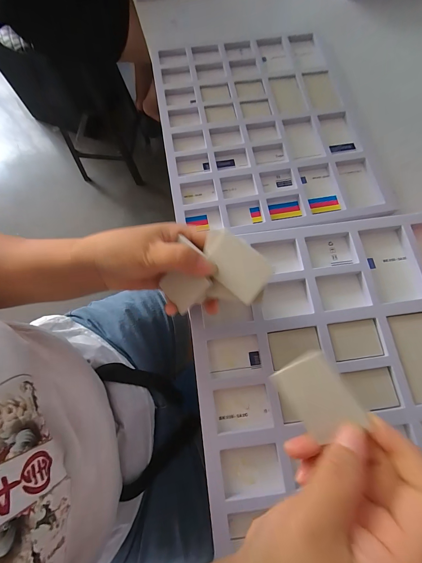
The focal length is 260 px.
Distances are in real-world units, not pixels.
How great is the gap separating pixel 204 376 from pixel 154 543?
10.42 inches

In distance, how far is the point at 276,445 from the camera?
0.25 meters

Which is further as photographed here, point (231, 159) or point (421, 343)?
point (231, 159)

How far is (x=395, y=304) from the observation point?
0.29 metres

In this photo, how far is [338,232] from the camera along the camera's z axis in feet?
1.04

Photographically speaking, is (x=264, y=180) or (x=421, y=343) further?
(x=264, y=180)

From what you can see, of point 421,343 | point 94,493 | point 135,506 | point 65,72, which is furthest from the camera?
point 65,72

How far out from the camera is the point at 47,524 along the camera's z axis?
6.61 inches

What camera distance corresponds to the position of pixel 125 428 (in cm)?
31.0

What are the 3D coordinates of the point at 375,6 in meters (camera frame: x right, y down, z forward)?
(0.398, -0.668, 0.642)

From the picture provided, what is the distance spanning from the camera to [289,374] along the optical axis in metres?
0.18

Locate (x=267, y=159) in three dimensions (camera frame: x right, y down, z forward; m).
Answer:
(0.097, -0.211, 0.456)

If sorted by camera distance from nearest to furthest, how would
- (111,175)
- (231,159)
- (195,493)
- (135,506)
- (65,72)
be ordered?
(135,506), (195,493), (231,159), (65,72), (111,175)

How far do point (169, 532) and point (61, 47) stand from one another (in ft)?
4.38

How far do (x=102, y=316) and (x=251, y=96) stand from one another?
47.7 cm

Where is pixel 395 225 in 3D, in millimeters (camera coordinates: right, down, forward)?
(225, -69, 322)

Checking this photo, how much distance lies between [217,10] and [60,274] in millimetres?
774

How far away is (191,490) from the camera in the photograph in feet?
1.26

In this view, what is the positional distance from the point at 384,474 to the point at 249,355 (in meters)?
0.15

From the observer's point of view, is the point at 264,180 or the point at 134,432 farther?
the point at 264,180

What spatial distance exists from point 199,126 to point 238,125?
70mm

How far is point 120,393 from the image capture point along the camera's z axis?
12.80 inches

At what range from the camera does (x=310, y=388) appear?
17.4cm
